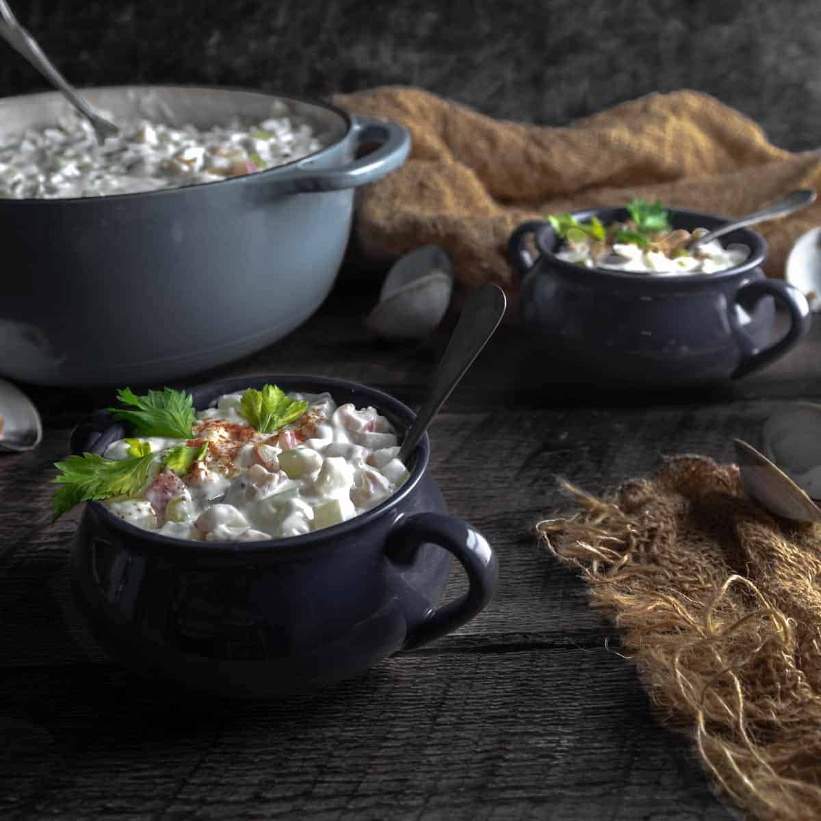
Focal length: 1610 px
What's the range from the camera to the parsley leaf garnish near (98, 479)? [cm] 55.4cm
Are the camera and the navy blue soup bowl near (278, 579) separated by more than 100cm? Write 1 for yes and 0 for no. 0
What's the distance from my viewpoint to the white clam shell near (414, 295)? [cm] 81.9cm
